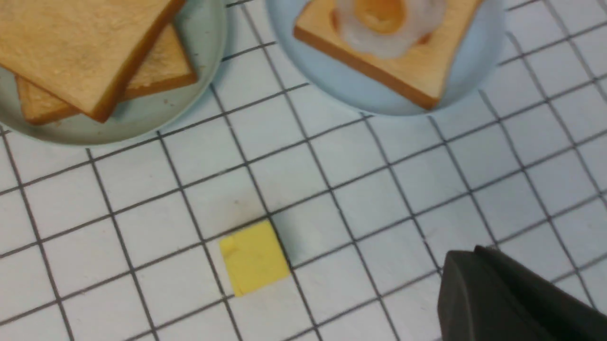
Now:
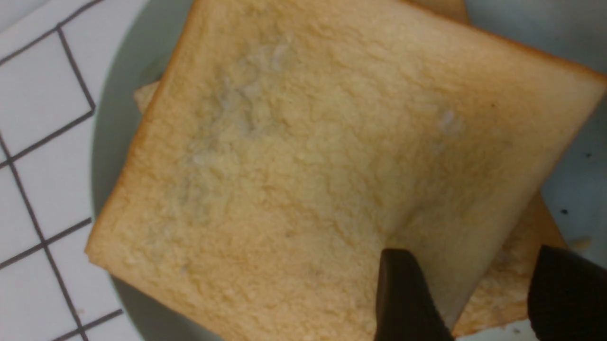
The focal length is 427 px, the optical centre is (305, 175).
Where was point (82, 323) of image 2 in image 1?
out of view
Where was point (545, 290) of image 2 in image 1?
on the gripper
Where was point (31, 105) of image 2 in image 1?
out of view
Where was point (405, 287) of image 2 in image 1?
on the gripper
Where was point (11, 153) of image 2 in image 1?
out of view
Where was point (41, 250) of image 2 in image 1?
out of view
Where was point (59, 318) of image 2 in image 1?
out of view
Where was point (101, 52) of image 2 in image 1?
out of view
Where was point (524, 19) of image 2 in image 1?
out of view
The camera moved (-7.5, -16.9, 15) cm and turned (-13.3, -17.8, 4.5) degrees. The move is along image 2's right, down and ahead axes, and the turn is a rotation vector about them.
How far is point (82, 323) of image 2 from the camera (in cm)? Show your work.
In image 1: out of view, so can't triangulate
Depth ~ 19.2 cm
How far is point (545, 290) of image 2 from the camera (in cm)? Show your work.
In image 1: it moves with the camera, so can't triangulate
Depth ~ 11.1 cm
